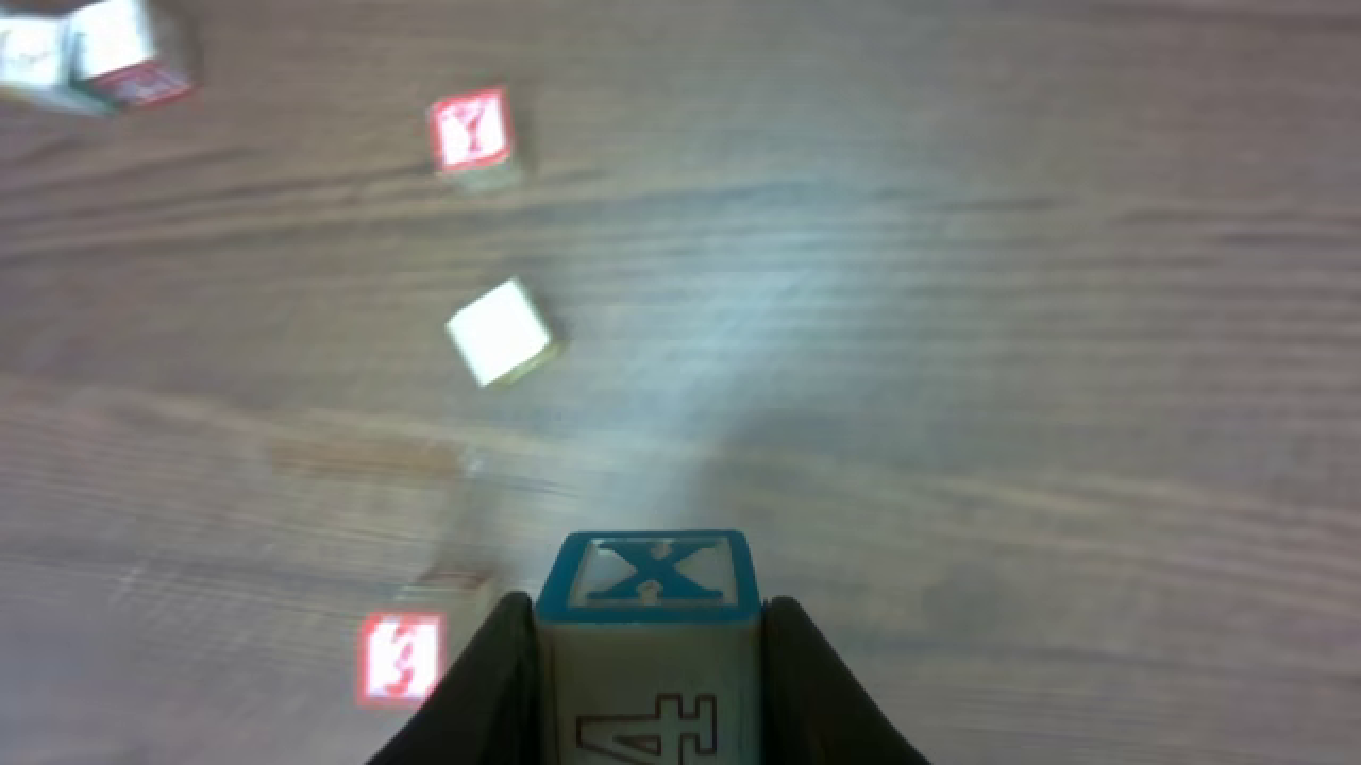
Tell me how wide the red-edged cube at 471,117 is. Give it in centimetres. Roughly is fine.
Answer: 3 cm
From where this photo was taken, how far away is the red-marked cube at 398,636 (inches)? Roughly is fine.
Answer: 10 in
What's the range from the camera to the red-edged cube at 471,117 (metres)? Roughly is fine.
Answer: 0.28 m
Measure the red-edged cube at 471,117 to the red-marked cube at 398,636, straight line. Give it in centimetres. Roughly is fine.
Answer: 20 cm
